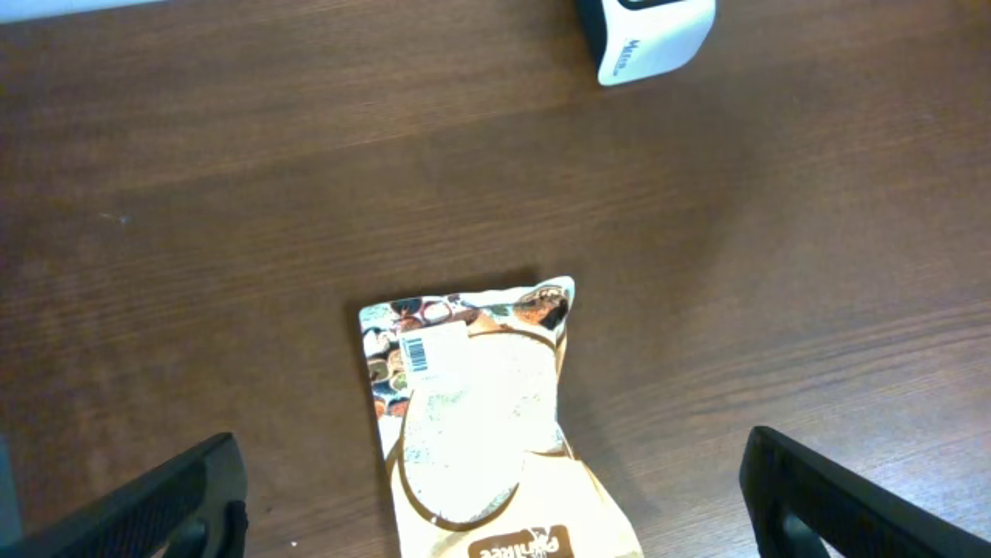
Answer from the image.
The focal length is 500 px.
Question: Jaw opening for the barcode label @ column 435, row 346 in centimetres? Tell me briefly.
Answer: For the barcode label @ column 435, row 346, the width is 4.5 centimetres.

Question: What depth does the camera see the snack bag at in centimetres? Tell me briefly.
Answer: The snack bag appears at a camera distance of 34.1 centimetres.

